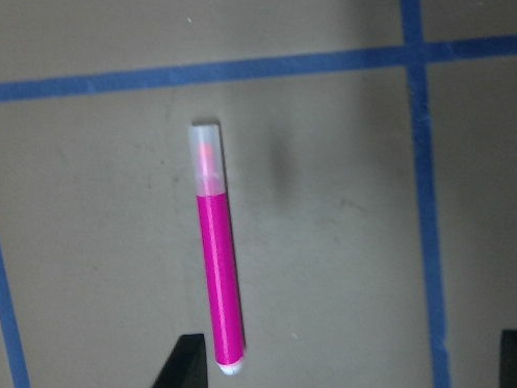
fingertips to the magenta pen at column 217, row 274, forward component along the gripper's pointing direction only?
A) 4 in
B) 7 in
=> A
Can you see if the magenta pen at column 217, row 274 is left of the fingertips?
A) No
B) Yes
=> B
